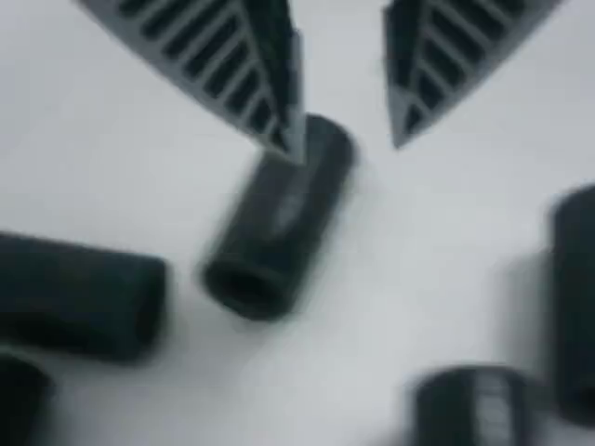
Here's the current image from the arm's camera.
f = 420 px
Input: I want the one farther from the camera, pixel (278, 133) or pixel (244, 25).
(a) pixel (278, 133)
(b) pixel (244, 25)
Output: a
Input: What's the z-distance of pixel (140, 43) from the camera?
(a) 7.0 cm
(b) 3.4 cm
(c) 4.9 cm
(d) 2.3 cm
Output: a
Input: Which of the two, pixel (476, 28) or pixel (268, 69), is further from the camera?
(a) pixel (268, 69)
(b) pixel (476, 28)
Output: a
